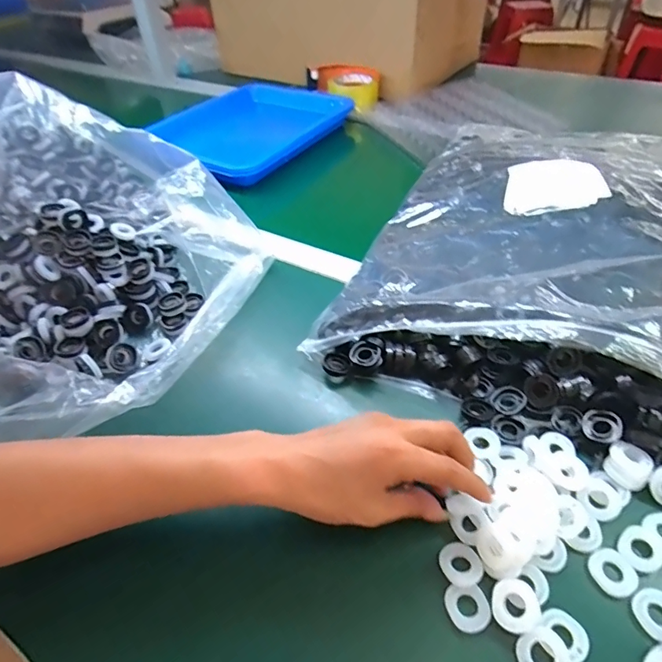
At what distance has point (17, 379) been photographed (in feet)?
1.347

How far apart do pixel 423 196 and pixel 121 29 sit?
4.192 feet

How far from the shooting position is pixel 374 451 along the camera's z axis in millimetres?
274

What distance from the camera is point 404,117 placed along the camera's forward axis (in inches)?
32.58

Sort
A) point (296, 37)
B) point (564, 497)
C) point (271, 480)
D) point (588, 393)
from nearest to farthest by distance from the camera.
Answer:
point (271, 480) → point (564, 497) → point (588, 393) → point (296, 37)

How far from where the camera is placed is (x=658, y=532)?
30.3 cm

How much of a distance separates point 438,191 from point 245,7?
0.919 meters

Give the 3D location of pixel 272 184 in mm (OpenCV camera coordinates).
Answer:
(-91, -230, 719)

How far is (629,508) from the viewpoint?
1.031ft

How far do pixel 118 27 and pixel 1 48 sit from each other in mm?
454

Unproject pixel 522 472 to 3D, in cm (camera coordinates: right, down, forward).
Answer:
(13.7, 10.1, 32.9)

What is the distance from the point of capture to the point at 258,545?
0.338 metres

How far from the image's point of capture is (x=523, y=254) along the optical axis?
0.414 m

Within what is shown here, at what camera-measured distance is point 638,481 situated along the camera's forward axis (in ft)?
1.061

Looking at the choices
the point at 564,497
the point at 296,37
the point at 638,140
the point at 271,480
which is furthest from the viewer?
the point at 296,37

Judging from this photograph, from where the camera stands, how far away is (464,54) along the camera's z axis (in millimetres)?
998

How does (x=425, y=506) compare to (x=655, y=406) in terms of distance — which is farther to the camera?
(x=655, y=406)

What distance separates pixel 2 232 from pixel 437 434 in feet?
1.648

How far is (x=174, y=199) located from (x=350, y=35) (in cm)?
106.9

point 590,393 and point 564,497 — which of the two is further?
point 590,393

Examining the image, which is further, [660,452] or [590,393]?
[590,393]

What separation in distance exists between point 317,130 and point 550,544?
2.260 ft

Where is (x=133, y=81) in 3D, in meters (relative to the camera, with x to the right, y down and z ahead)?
(-0.473, -0.600, 1.102)
